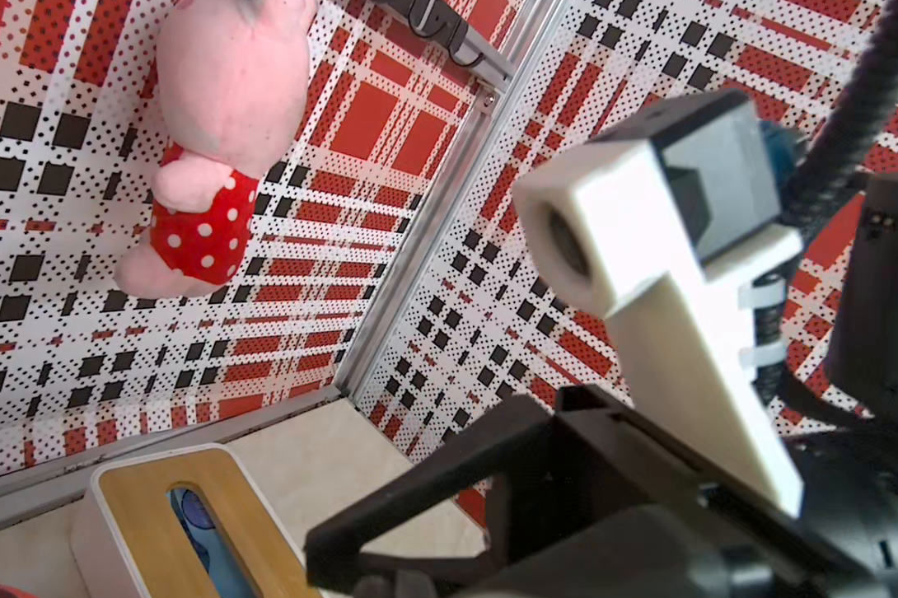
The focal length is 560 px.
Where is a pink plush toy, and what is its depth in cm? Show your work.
Location: (235, 39)
Opposite edges: (164, 122), (290, 144)
Size in the image = √((290 − 164)² + (144 − 122)²) = 128 px
Real size ≈ 7.3 cm
Distance = focal length × real size ÷ size in the image = 560 × 7.3 ÷ 128 = 31.9 cm
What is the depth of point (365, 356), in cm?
82.5
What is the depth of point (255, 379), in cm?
68.4
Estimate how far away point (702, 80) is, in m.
0.608
